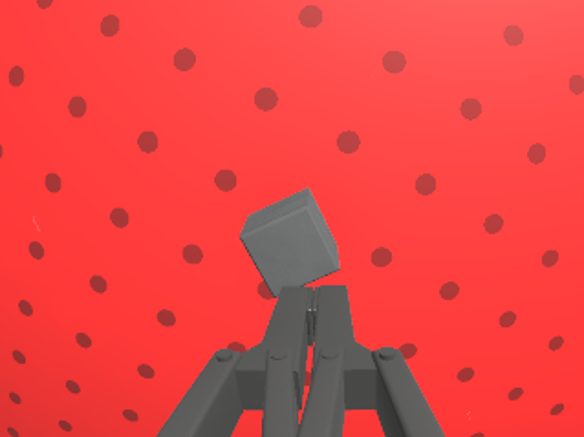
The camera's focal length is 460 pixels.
[request] What's the z-distance of the block at pixel (290, 242) from the camera (centimetres)?
[reply] 23 cm
[request] What's the z-distance of point (158, 88) from the camera (centimetres)?
[reply] 25 cm
[request] What's the z-distance of point (497, 406) from the camera (centimetres)?
[reply] 30 cm
[request] What's the z-distance of point (520, 399) from the camera (centimetres)?
[reply] 30 cm
[request] What's the z-distance of point (215, 328) from the camera (centimetres)?
[reply] 29 cm
[request] What's the z-distance of point (357, 125) from the camera (centimetres)?
[reply] 25 cm
